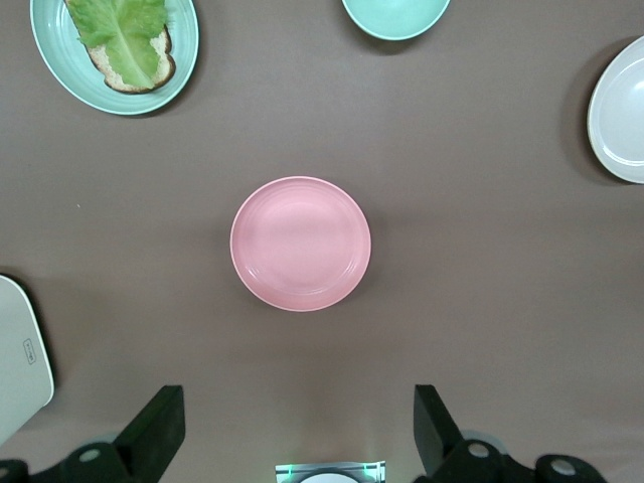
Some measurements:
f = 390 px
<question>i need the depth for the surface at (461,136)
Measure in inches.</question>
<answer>21.1 inches</answer>
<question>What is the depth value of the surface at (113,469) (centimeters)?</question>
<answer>9.7 centimeters</answer>
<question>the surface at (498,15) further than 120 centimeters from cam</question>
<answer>Nope</answer>
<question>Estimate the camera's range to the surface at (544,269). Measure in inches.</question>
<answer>23.2 inches</answer>
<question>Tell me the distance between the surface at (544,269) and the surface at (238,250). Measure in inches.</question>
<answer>18.1 inches</answer>
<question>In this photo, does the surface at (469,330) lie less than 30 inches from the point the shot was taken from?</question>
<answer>Yep</answer>
